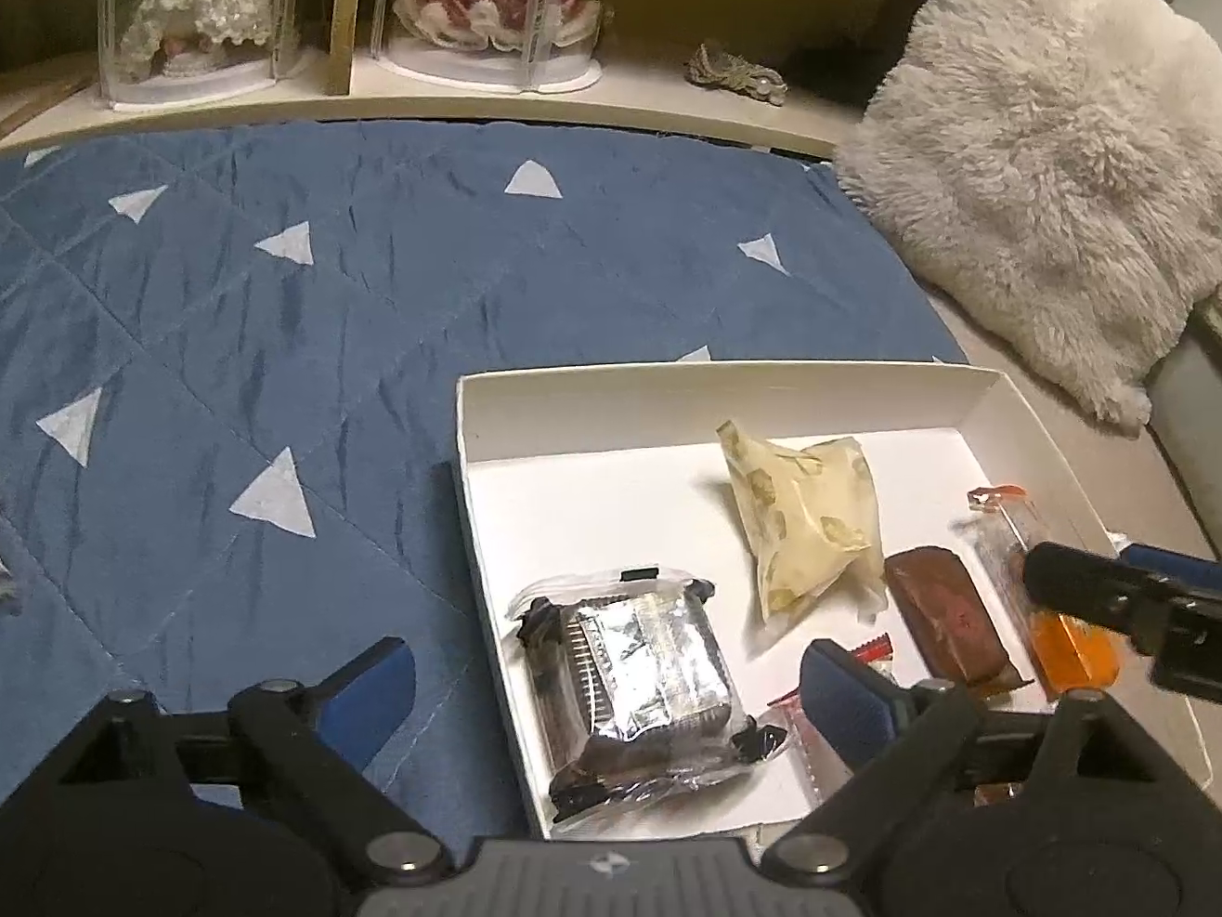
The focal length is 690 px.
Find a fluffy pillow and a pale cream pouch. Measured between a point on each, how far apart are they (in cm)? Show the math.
Fluffy pillow: pixel (1065, 155), depth ≈ 38.3 cm
Pale cream pouch: pixel (807, 507), depth ≈ 28.0 cm
Offset in the image plane ≈ 35.7 cm
Depth offset = 38.3 - 28.0 = 10.3 cm
Distance = sqrt(offset in the image plane^2 + depth offset^2) = sqrt(35.7^2 + 10.3^2) = 37.2 cm
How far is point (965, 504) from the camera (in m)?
0.360
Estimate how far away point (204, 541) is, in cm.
23.5
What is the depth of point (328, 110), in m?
0.412
